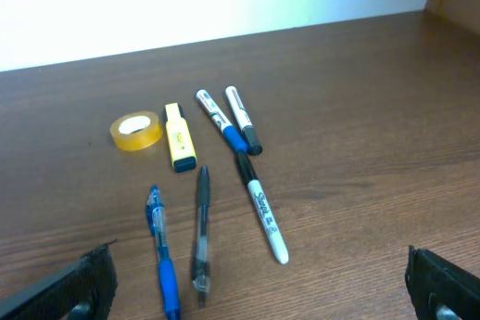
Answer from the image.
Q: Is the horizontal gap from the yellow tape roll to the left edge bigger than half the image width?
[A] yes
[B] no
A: [B]
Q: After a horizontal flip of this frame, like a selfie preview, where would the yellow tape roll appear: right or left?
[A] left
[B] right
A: [B]
